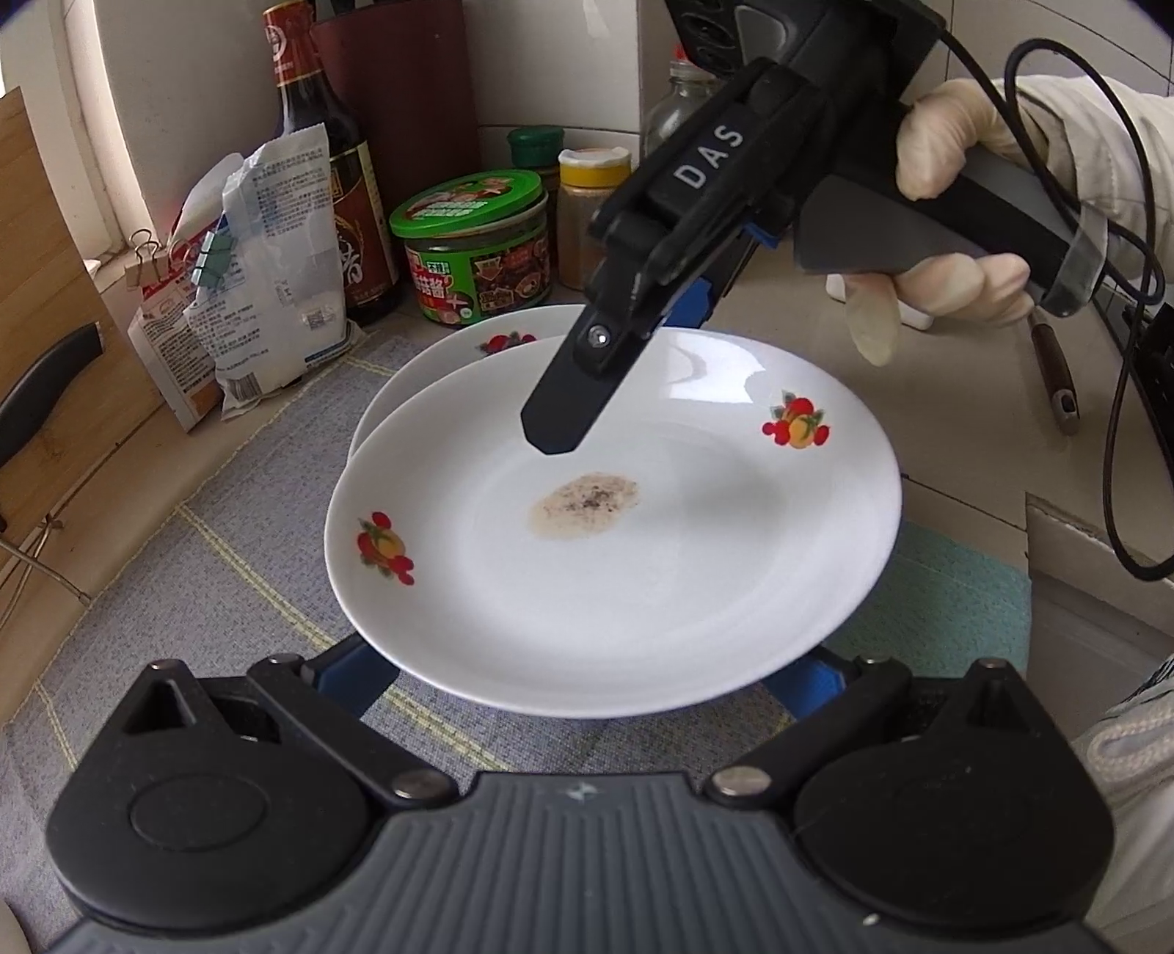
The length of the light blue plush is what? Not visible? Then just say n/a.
n/a

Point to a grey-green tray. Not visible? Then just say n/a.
n/a

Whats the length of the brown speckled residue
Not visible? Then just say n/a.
3.8 centimetres

